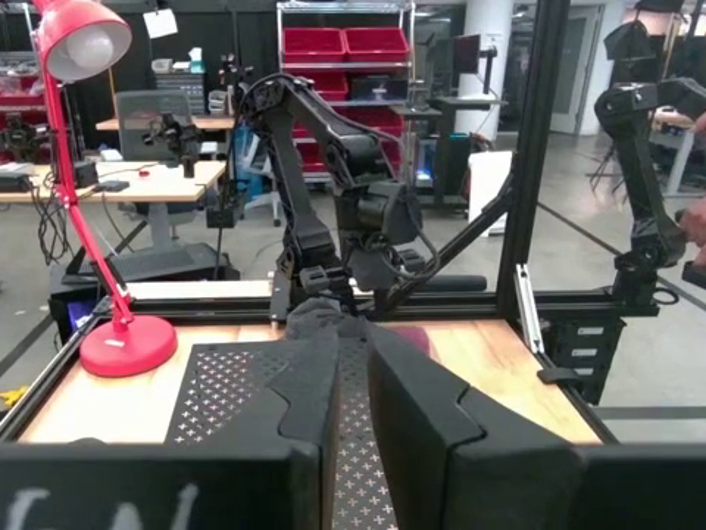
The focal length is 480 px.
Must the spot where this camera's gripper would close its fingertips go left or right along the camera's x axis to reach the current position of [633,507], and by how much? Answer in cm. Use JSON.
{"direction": "right", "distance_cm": 2.0}

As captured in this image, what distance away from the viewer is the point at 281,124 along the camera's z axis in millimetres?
795

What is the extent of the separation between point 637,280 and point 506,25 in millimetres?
4018

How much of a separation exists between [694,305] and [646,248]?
2.643 m

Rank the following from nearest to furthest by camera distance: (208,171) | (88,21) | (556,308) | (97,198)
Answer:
(88,21) < (556,308) < (97,198) < (208,171)

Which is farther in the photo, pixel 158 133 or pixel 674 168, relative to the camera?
pixel 674 168

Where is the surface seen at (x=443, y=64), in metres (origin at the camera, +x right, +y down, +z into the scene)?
(0.702, -1.583, 3.829)

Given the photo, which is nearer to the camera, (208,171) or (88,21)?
(88,21)

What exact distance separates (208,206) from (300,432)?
6.924ft

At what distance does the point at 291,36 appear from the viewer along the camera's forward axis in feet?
11.965

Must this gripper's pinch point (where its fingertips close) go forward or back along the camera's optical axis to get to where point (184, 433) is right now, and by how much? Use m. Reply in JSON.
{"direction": "forward", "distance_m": 0.465}

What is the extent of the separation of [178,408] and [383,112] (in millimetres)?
3604

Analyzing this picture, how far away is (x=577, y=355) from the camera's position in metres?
0.981

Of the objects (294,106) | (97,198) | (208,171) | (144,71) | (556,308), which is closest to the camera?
(294,106)

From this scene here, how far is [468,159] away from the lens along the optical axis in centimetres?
388.9

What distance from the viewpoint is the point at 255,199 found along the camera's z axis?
3.721 metres

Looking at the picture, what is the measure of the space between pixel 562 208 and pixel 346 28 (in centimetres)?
242.2

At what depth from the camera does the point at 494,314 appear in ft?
2.890

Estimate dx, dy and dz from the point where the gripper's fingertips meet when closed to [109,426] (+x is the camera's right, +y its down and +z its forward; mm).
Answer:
(-318, 190, 480)

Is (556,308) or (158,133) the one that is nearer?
(556,308)

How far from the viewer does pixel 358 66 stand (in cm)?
371.6

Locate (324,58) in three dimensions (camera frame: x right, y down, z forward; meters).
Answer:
(-0.231, -1.604, 3.695)

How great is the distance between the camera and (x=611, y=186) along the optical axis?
4.903m

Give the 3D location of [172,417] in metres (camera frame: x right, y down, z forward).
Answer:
(-0.237, 0.199, 0.603)

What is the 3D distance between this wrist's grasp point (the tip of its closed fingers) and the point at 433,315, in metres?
0.778

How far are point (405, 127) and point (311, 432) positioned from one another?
3.978 m

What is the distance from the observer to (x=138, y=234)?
7.957ft
